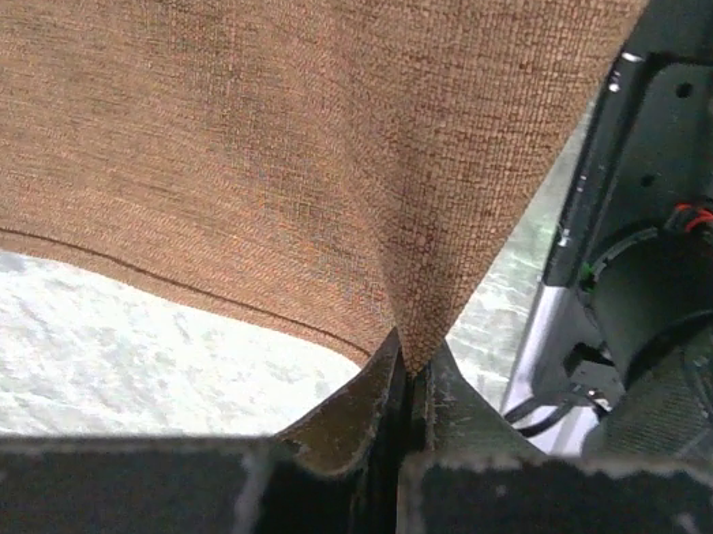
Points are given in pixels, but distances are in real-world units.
### What is the distance between the spot at pixel [456, 386] and the spot at pixel [145, 418], measured point to point? Tell me briefly.
My estimate is 298 millimetres.

### What is the distance between the spot at pixel [74, 349] and the spot at pixel [469, 214], measured point to point? Tell me briefly.
My estimate is 262 millimetres.

### What is the distance between the spot at pixel [187, 417] and the spot at pixel [34, 106], measured point to point? Tell me briefly.
My estimate is 194 millimetres.

### Give me the range from the camera to the spot at pixel [233, 10]. Tell me briefly.
Approximately 184 millimetres.

### Depth to the spot at pixel [469, 214], please. Tell me briefly.
The spot at pixel [469, 214] sits about 125 millimetres away.

